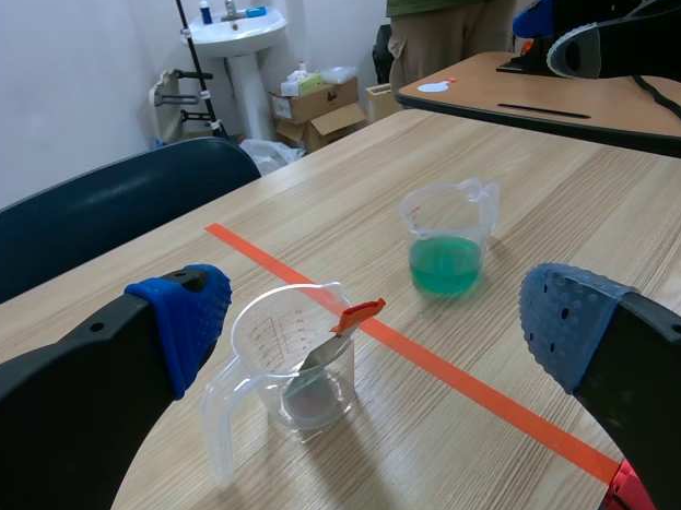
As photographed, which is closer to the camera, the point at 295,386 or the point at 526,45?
the point at 295,386

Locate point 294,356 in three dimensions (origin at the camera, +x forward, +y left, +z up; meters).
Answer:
(0.380, 0.041, -0.091)

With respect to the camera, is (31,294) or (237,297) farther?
(31,294)

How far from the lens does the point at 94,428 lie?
0.246 feet

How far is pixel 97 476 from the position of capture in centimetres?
7.6

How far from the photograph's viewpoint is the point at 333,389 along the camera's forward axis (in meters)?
0.31

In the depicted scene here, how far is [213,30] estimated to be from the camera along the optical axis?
239.7 cm

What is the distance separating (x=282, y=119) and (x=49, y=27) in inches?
50.91

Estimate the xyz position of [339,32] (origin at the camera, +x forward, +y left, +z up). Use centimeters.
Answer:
(273.4, 0.7, 140.7)

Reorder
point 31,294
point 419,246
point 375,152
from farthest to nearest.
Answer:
1. point 375,152
2. point 31,294
3. point 419,246

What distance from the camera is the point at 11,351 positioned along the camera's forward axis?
44.9 cm

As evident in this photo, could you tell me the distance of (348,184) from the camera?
673 millimetres

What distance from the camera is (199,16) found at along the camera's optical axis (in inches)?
97.63

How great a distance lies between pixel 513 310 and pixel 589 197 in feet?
0.84

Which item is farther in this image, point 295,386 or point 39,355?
point 295,386

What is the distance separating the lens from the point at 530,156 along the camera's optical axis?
0.68 meters

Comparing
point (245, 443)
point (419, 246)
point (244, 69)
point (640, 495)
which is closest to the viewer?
point (640, 495)

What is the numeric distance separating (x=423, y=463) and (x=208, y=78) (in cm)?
251.0

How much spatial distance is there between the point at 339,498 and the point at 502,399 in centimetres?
15.0

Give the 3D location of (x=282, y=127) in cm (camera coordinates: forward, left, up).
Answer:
(257.3, 34.4, 75.9)

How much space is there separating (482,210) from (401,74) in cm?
110.8

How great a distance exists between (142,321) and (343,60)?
3.04 metres

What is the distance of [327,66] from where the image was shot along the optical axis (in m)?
2.78
